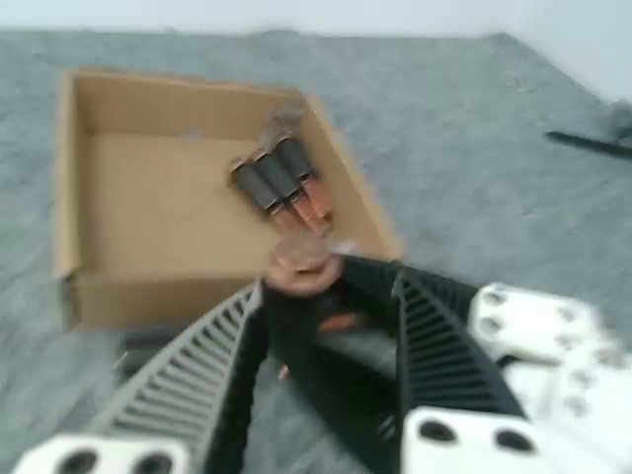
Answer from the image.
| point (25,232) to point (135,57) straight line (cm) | 22.3 |
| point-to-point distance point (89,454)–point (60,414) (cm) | 15.0 |
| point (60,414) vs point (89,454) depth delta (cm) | 12.3 |
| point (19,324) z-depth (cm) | 21.6 |
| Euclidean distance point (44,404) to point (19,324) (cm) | 4.5 |
